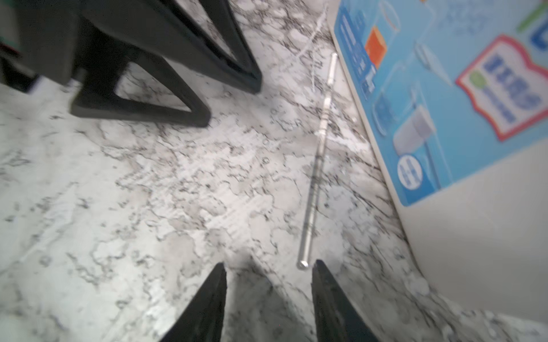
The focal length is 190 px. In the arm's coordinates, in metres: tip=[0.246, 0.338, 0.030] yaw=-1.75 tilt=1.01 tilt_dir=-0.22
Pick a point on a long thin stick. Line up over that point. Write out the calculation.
Long thin stick: pixel (303, 262)
Spot straight below the gripper: (262, 275)
Gap right in the picture ≈ 0.024 m
Gap up in the picture ≈ 0.005 m
Picture right, in the arm's axes = (cos(yaw), sin(yaw)) = (cos(-1.75), sin(-1.75)) = (-0.178, -0.984)
Picture up, in the arm's axes = (-sin(yaw), cos(yaw)) = (0.984, -0.178)
Move = gap right * picture right + gap up * picture up = 0.024 * (-0.178, -0.984) + 0.005 * (0.984, -0.178) = (0.001, -0.025) m
Target = tip + move = (0.246, 0.338) + (0.001, -0.025) = (0.247, 0.313) m
Distance to move = sqrt(0.001^2 + (-0.025)^2) = 0.025 m
Already lined up (within 0.02 m)? 0.025 >= 0.02, so no
